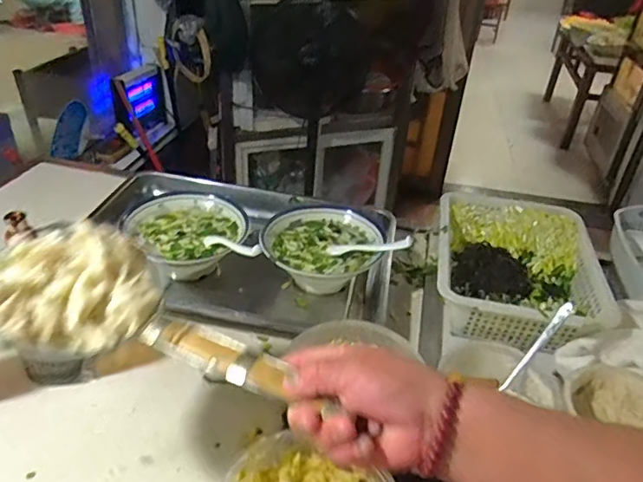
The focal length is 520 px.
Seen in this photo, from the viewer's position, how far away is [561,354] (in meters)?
0.759

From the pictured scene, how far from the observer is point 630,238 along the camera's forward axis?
96.0 cm

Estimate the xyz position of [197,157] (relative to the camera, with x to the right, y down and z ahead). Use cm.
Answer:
(-57.0, -38.3, 239.2)

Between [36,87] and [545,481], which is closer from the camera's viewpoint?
[545,481]

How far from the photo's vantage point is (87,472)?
562 mm

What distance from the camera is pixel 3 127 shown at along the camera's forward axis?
6.183ft

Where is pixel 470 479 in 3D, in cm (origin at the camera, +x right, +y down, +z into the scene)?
(9.7, 15.7, 34.3)

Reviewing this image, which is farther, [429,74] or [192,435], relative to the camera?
[429,74]

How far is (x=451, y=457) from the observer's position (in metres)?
0.345

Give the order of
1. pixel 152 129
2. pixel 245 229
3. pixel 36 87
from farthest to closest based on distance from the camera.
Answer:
pixel 36 87 → pixel 152 129 → pixel 245 229

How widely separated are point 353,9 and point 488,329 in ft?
5.515

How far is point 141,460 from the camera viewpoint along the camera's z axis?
577mm

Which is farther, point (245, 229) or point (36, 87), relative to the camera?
point (36, 87)

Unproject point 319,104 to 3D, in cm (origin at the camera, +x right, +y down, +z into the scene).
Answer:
(-1.0, -60.3, 230.9)

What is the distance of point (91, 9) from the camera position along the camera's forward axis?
6.492ft

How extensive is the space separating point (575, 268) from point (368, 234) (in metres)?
0.352

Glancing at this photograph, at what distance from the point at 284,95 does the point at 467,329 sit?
160.1 cm

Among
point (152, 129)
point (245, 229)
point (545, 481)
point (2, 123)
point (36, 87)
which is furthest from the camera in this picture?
point (36, 87)

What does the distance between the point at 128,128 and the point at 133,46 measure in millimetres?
376

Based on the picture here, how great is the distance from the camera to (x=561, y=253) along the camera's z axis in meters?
0.906

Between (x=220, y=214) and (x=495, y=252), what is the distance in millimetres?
475

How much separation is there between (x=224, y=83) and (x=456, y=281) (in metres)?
1.545

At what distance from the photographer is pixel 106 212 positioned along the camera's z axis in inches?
37.60
